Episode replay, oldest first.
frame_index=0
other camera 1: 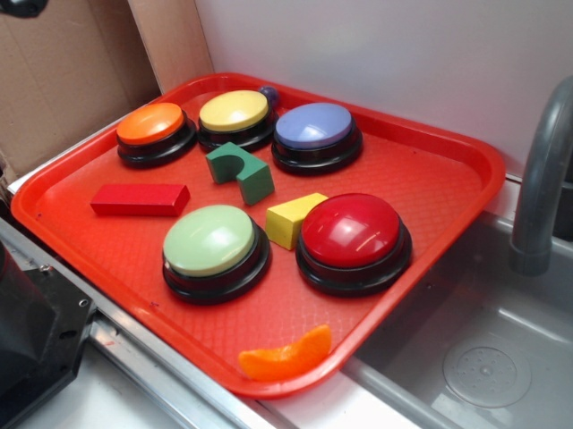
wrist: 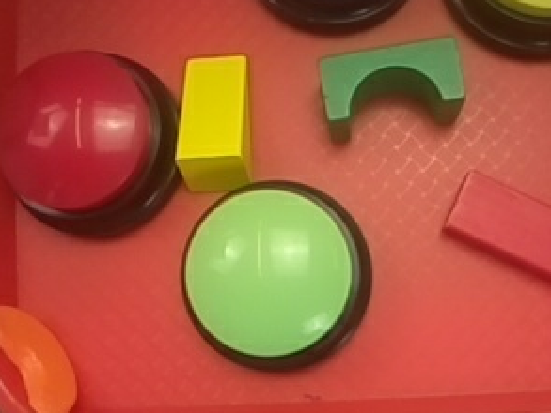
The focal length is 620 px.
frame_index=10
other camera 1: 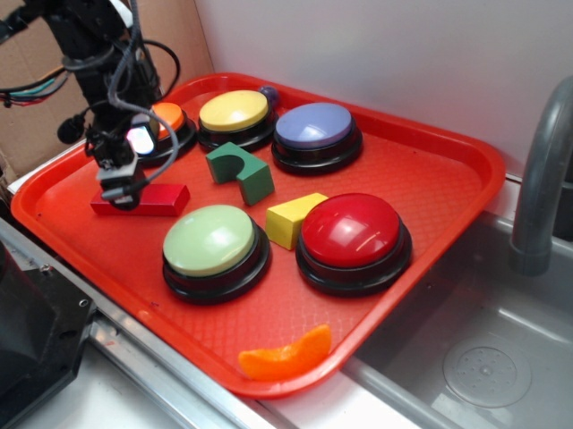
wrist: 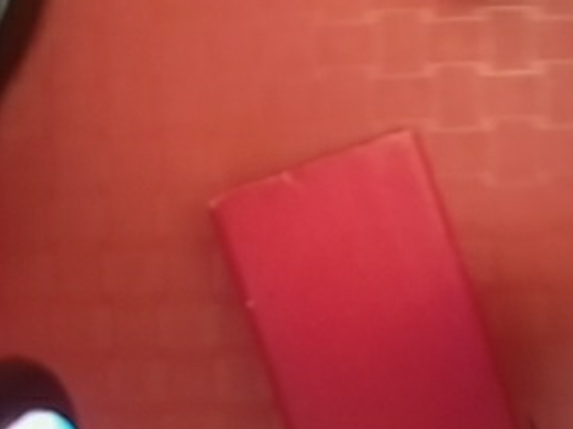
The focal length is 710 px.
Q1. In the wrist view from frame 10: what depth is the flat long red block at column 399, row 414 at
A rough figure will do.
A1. 4 inches

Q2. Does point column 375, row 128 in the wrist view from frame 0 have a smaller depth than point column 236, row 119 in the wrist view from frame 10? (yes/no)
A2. No

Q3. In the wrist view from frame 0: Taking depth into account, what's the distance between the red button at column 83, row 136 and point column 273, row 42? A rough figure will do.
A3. 4 inches

